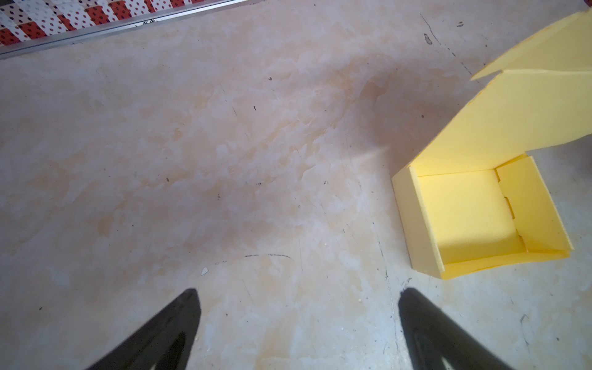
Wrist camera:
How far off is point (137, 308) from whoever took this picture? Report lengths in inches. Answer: 7.7 in.
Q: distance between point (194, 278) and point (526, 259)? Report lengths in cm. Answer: 34.5 cm.
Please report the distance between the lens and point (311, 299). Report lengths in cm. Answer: 21.3 cm.
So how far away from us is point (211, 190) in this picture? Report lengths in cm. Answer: 23.4 cm.
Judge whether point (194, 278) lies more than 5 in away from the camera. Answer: Yes.
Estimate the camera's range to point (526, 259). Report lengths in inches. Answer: 8.6 in.
